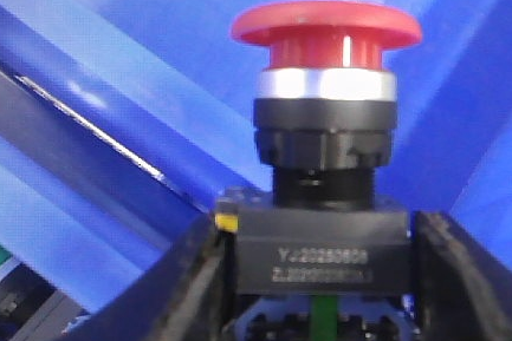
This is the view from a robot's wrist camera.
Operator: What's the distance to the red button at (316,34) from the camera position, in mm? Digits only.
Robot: 109
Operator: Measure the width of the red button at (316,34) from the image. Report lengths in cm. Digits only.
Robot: 1.2
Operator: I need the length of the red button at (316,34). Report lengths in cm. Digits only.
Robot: 3.7
